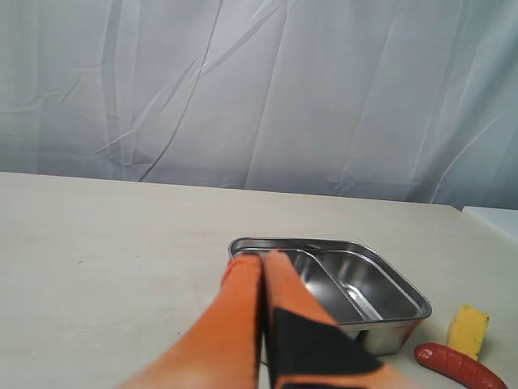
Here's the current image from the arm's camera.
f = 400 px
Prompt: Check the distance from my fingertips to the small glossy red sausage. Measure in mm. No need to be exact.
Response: 398 millimeters.

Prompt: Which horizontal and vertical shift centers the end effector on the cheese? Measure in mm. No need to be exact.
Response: 236 millimeters to the right, 255 millimeters down.

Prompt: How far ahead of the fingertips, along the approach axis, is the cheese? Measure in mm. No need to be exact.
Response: 267 millimeters.

